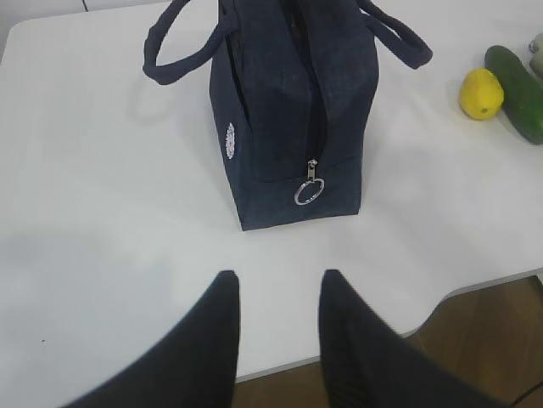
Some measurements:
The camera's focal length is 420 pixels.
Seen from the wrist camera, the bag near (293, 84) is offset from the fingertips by 11mm right.
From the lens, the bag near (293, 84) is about 296mm away.
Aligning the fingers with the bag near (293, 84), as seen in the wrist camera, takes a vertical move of 39mm up.
